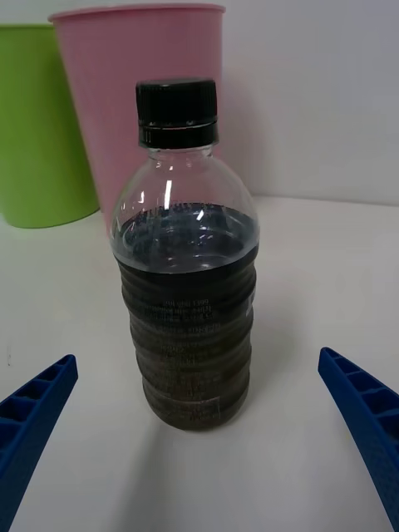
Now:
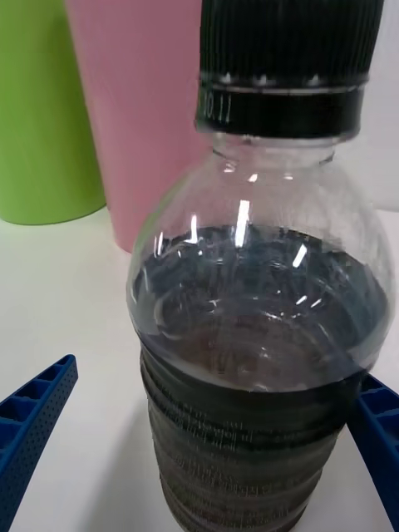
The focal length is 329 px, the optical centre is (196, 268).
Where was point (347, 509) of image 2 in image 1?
[276, 402]
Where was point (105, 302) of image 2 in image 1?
[101, 282]
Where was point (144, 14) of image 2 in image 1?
[120, 59]
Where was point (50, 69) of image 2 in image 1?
[49, 98]
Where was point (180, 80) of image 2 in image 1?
hidden
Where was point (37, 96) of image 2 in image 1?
[39, 120]
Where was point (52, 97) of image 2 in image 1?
[51, 120]
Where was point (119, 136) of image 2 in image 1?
[106, 149]
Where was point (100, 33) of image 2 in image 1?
[88, 73]
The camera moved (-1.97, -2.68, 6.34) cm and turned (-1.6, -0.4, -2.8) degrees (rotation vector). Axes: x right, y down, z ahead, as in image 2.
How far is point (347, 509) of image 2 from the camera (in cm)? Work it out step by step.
In image 1: (276, 402)
Lens distortion: too large to triangulate
Depth: about 14.5 cm
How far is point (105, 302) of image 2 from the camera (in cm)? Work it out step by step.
In image 1: (101, 282)
Lens distortion: small
With the camera's turn undone = (101, 282) rotated by (1.6, 0.4, 2.8) degrees = (103, 268)
Shift in y = 268 - 302 = -34 px
Pixels from centre = 268 - 268 = 0 px
Depth = (focal length * move down - pixels from centre * move ahead) / shift = (329 * (-2.68) - 0 * 6.34) / (-34) = (-881.72 - 0) / (-34) = -881.72 / (-34) = 25.9 cm
